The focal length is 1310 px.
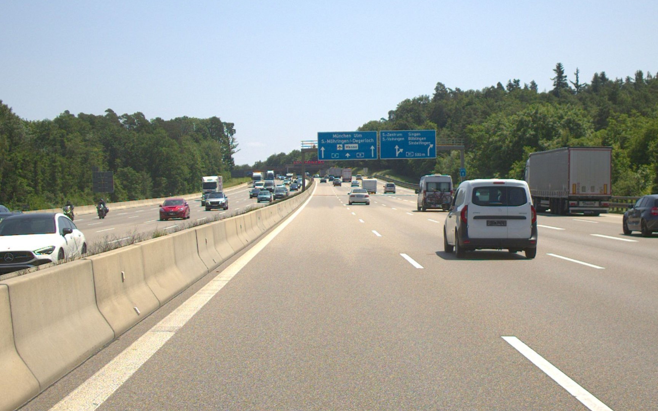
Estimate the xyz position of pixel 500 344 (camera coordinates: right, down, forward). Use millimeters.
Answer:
(1736, 1392, 13187)

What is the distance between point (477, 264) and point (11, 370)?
1863 cm

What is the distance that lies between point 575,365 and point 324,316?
491 centimetres

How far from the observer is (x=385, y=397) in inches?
380

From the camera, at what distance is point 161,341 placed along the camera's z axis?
13.2 meters

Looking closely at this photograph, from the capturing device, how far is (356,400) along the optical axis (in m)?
9.64

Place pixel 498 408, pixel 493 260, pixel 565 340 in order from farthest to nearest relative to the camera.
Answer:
pixel 493 260, pixel 565 340, pixel 498 408

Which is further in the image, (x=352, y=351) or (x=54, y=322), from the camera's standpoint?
(x=352, y=351)

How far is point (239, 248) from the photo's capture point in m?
29.6

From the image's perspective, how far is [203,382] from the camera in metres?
10.3

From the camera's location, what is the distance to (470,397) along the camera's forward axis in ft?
32.0

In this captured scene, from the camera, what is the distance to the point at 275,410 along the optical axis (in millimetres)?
9060

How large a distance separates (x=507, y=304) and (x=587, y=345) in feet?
14.7

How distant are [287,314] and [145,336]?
9.49 feet

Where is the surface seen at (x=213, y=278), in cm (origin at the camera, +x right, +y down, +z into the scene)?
(-196, 122, 2208)

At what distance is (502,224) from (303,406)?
62.5 ft

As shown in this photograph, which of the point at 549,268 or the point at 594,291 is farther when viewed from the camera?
the point at 549,268

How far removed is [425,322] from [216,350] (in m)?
3.62

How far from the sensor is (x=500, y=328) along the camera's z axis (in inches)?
577

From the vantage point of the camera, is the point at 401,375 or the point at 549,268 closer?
the point at 401,375

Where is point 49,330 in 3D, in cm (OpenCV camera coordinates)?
(-225, 100, 1050)

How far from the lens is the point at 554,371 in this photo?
11.2m

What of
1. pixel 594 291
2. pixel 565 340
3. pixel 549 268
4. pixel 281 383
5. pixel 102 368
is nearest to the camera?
pixel 281 383
